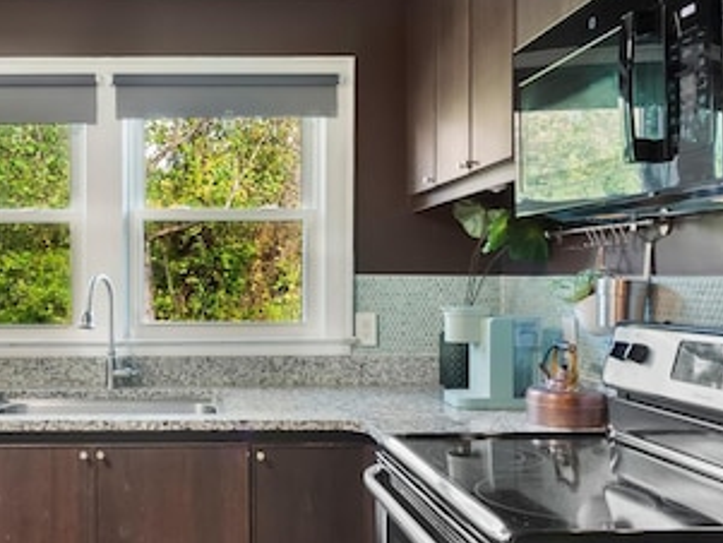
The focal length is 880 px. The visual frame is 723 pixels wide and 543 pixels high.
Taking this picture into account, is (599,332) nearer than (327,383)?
Yes

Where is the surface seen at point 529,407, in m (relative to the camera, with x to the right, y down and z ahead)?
(0.41, 0.35, 2.33)

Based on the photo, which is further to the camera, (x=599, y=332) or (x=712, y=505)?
(x=599, y=332)

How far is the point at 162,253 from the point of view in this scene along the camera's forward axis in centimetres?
313

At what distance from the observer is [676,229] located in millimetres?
2248

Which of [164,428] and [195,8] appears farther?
[195,8]

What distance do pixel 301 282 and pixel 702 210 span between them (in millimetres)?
1500

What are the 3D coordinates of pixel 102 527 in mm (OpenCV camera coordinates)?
(-740, 735, 2403)

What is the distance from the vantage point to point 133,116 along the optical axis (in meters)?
3.01

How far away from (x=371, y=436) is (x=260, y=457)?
33 cm

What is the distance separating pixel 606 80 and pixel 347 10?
1.66 metres

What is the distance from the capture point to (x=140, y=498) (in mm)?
2424

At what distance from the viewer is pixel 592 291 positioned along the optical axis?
2.50 meters

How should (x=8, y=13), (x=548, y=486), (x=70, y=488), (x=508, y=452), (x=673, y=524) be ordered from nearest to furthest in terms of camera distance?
(x=673, y=524) → (x=548, y=486) → (x=508, y=452) → (x=70, y=488) → (x=8, y=13)

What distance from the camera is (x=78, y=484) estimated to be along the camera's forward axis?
2.39 meters

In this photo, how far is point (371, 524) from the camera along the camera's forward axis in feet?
8.13

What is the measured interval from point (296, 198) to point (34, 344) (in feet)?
3.59

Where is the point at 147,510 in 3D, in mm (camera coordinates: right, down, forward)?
(-611, 687, 2429)

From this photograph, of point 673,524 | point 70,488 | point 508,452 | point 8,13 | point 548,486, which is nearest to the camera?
point 673,524

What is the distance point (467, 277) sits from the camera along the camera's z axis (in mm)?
3281

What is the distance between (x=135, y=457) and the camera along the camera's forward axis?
2.42 metres

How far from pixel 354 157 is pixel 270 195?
333 millimetres

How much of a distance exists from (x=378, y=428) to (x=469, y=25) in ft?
3.76
